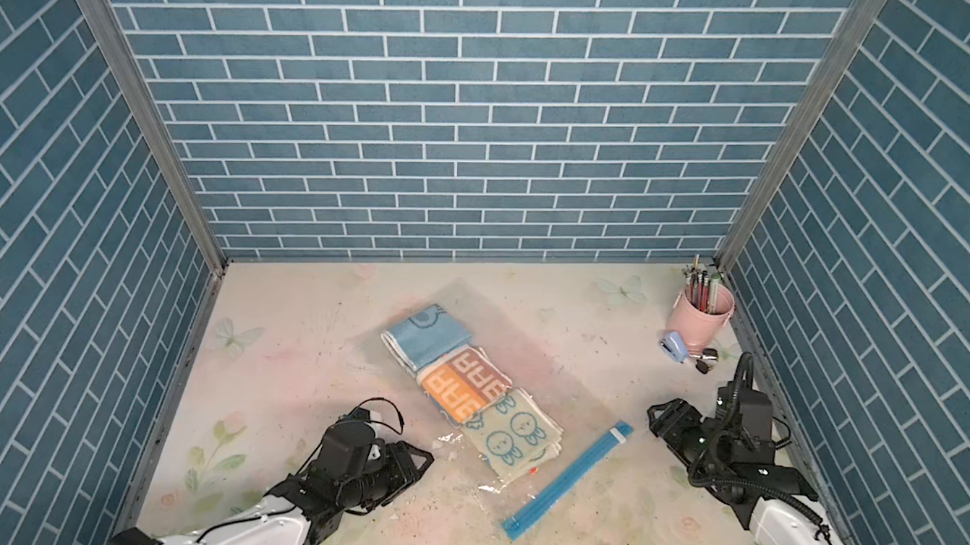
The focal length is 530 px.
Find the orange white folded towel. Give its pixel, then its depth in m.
(461, 387), 0.976 m
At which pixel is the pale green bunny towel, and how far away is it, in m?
(513, 436), 0.935 m
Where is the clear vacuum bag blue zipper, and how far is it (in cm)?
(521, 426), 94.7 cm
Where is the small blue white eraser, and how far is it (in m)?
(673, 343), 1.052 m
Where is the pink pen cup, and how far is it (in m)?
(699, 314), 1.008 m
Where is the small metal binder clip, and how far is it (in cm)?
(708, 354), 107.0 cm
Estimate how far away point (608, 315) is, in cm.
114.6
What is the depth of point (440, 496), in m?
0.89
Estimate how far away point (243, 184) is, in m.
1.10
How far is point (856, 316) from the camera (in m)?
0.88
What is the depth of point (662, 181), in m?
1.10
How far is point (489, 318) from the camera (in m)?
1.14
